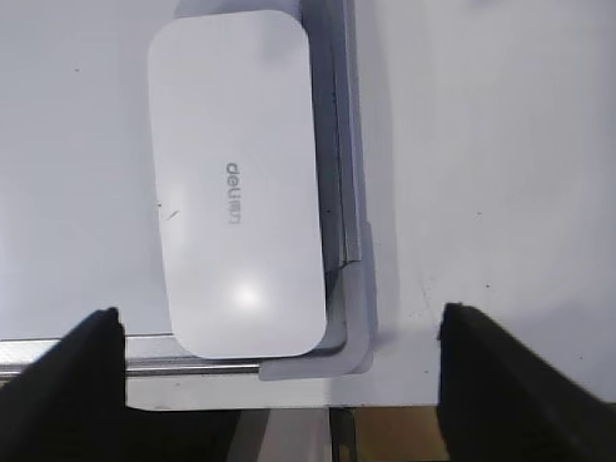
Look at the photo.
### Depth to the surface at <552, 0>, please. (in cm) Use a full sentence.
Along the camera's viewing axis, the surface at <552, 0> is 24.5 cm out.

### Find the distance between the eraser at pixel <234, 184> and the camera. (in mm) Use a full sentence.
Measured from the camera, the eraser at pixel <234, 184> is 222 mm away.

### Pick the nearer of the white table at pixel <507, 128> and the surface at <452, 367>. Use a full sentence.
Between the white table at pixel <507, 128> and the surface at <452, 367>, the one closer to the camera is the surface at <452, 367>.

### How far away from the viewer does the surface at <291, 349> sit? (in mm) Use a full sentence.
The surface at <291, 349> has a depth from the camera of 234 mm.

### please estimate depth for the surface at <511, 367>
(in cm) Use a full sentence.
The surface at <511, 367> appears at a camera distance of 9.4 cm.

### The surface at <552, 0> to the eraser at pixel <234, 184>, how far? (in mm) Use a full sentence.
The vector from the surface at <552, 0> to the eraser at pixel <234, 184> has a length of 145 mm.

